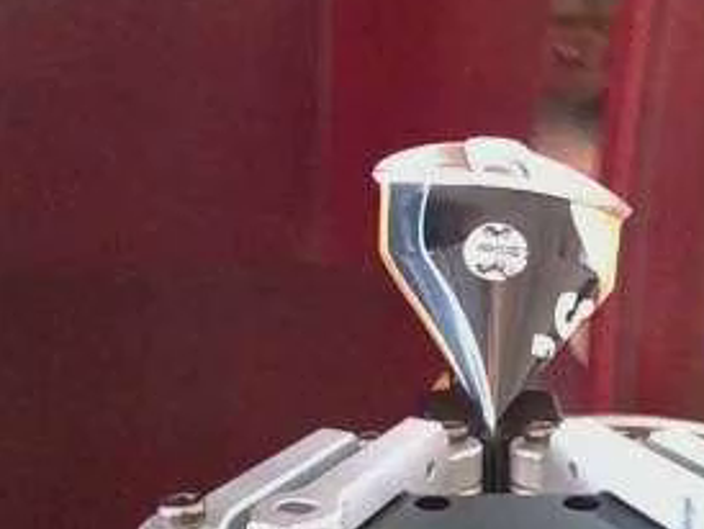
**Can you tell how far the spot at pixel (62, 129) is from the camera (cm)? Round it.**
It's about 81 centimeters away.

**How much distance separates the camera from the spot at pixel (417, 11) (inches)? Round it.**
Depth: 31 inches.

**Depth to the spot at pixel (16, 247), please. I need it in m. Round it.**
The spot at pixel (16, 247) sits about 0.86 meters away.

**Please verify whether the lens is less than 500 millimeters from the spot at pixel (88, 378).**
nope

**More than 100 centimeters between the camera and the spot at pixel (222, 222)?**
nope

